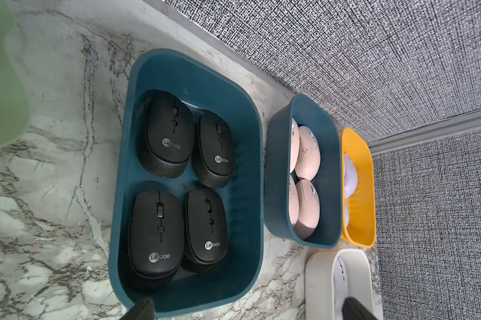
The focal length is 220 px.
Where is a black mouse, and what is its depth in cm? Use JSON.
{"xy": [168, 132], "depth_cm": 24.5}
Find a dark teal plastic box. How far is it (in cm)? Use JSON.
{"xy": [165, 71], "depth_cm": 23.8}
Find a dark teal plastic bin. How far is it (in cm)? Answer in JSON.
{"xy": [302, 109], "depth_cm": 39.1}
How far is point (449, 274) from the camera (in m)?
0.586
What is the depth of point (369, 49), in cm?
39.9
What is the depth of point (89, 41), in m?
0.227
